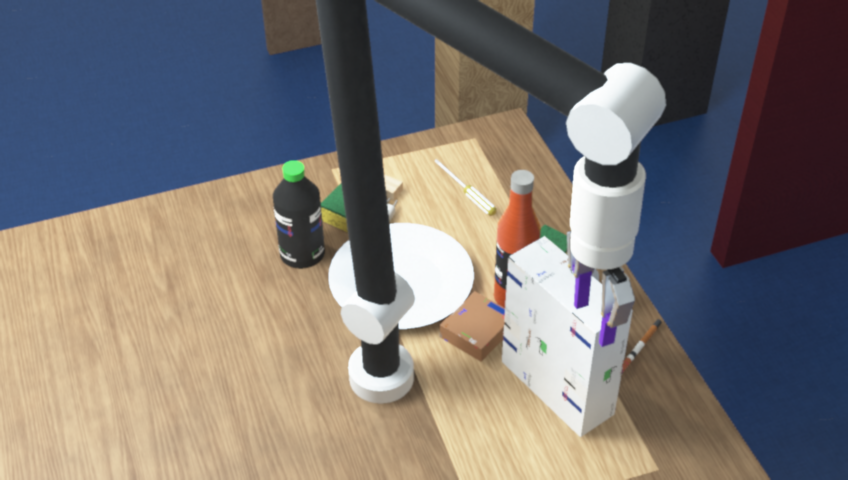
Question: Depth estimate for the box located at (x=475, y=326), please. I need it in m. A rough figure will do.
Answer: The depth is 1.7 m.

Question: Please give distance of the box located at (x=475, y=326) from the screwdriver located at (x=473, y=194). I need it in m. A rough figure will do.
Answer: Close to 0.3 m.

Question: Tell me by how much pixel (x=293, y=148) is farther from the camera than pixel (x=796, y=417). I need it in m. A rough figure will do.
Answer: About 0.7 m further away.

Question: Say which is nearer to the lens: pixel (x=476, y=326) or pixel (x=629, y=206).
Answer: Pixel (x=629, y=206), by the look of it.

